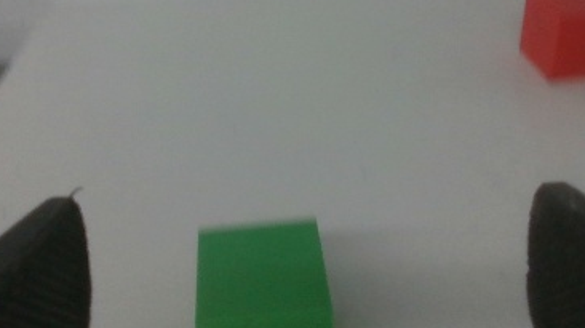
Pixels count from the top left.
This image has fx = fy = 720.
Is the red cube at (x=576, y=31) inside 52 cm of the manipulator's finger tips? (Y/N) Y.
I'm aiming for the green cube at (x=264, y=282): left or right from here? Left, that's it.
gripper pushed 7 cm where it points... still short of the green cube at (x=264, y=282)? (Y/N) Y.
